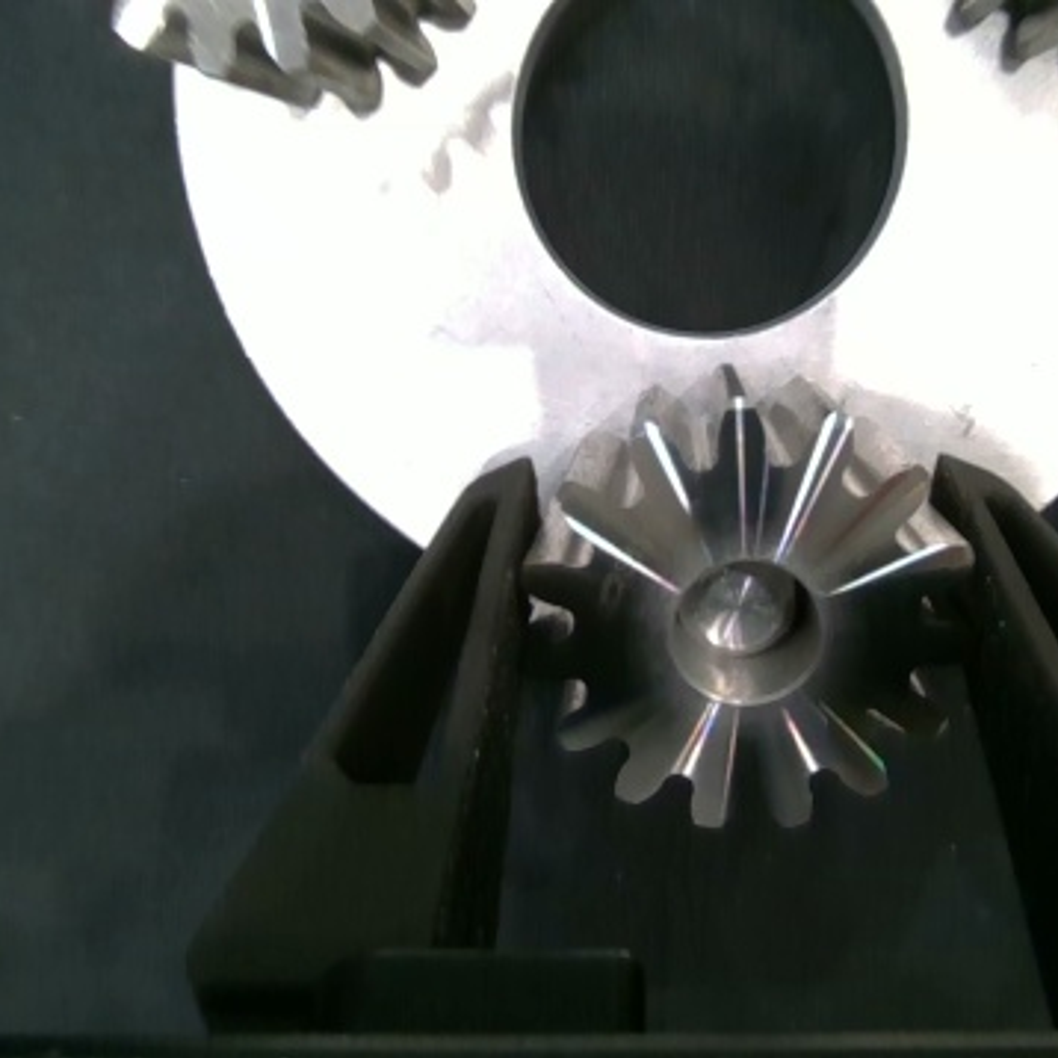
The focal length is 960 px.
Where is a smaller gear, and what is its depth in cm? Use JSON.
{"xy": [752, 560], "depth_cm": 10.2}
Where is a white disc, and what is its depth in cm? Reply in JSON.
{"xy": [994, 335], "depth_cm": 12.6}
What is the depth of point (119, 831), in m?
0.16
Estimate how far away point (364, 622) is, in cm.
15.0
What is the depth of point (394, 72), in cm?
11.7
